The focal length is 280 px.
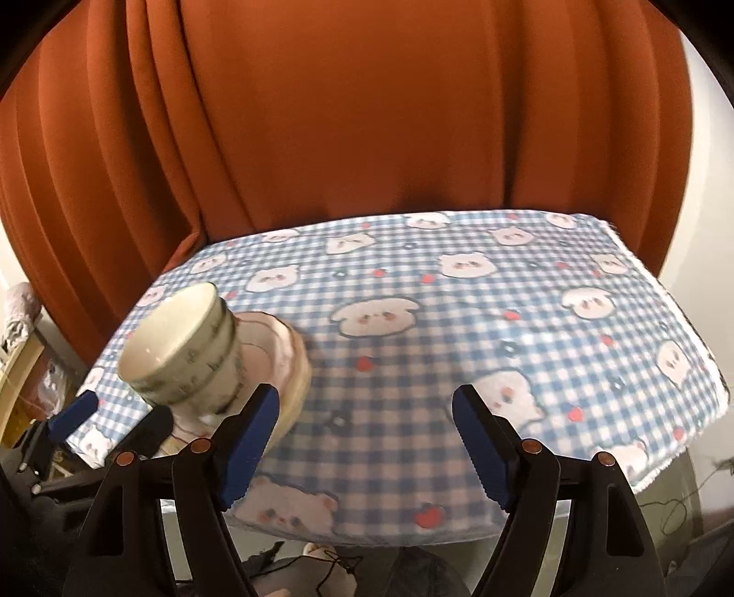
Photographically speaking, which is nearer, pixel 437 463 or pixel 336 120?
pixel 437 463

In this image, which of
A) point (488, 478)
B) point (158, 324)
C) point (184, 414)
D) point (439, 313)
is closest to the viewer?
point (488, 478)

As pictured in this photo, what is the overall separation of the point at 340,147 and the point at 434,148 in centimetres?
19.4

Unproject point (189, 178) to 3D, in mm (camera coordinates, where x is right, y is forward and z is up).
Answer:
(-408, 510, 317)

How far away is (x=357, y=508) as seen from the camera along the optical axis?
20.3 centimetres

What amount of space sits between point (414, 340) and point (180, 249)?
0.616m

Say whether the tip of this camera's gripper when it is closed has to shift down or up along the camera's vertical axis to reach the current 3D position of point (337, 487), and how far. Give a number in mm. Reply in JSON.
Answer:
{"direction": "down", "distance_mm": 119}

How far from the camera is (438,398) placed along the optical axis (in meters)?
0.277

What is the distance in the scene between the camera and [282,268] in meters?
0.511

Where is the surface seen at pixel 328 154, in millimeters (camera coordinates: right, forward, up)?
(-77, 520, 334)

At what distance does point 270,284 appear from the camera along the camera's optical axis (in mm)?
474

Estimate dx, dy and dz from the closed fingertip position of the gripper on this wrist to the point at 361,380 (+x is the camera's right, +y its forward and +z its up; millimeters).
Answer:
(-5, 178, -36)

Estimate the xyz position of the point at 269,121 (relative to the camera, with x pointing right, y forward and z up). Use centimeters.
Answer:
(-19.7, 45.7, 39.5)

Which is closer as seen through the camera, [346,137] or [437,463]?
[437,463]

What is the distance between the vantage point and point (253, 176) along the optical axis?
0.546m

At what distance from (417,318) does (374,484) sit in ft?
0.716

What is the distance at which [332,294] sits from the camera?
0.431 m

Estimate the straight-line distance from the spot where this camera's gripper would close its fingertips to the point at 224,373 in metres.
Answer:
0.147

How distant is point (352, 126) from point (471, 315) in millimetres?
427

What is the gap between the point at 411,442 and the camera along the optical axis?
0.808ft

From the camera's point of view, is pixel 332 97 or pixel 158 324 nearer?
pixel 158 324

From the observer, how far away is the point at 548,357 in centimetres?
29.0

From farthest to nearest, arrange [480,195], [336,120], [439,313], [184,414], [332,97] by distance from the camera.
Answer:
1. [480,195]
2. [336,120]
3. [332,97]
4. [439,313]
5. [184,414]

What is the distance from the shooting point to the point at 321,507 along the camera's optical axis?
206 mm

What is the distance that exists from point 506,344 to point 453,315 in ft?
0.266

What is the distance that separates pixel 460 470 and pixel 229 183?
683mm

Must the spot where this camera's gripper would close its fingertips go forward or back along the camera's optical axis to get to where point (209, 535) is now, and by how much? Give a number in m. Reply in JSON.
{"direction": "back", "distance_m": 0.088}
